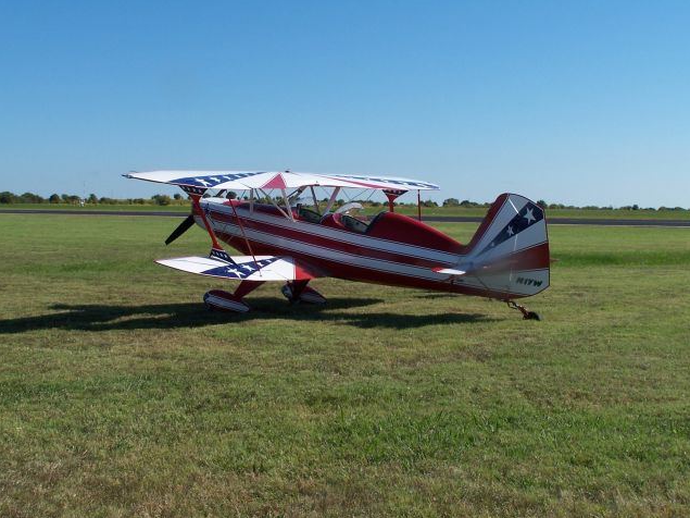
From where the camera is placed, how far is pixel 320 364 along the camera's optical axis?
716 centimetres

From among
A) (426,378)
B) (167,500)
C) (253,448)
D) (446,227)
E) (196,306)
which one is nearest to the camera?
(167,500)

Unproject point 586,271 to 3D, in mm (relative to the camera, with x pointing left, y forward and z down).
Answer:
(-5847, 16770, 303)

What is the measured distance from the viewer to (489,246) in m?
10.2

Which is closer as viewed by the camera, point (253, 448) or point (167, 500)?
point (167, 500)

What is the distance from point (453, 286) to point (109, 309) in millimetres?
5523

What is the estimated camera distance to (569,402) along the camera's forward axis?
5.71 meters

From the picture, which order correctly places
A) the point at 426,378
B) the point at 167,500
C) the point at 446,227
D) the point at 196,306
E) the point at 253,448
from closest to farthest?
the point at 167,500 → the point at 253,448 → the point at 426,378 → the point at 196,306 → the point at 446,227

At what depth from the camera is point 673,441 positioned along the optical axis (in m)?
4.73

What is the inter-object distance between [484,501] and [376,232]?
25.1 feet

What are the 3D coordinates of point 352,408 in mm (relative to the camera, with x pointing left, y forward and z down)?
(-61, 5559, 1201)

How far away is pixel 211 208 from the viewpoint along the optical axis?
12.9m

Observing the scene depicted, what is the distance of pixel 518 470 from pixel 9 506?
9.72 ft

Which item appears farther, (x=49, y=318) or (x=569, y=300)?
(x=569, y=300)

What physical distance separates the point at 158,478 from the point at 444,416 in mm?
2208

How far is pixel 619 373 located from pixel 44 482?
5.10m

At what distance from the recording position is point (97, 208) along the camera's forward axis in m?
69.2

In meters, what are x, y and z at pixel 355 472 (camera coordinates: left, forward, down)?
(-0.07, 4.28, 1.32)

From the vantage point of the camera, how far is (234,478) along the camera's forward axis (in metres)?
4.22

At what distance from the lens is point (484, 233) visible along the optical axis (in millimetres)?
10283

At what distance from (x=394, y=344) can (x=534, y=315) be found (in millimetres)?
2805

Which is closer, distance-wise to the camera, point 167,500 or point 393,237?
point 167,500

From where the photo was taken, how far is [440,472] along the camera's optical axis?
13.9ft
